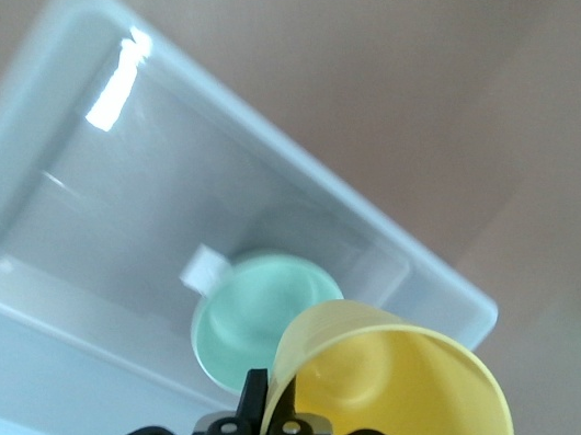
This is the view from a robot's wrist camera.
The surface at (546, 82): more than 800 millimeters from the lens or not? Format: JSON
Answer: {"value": false}
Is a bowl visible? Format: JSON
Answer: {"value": true}
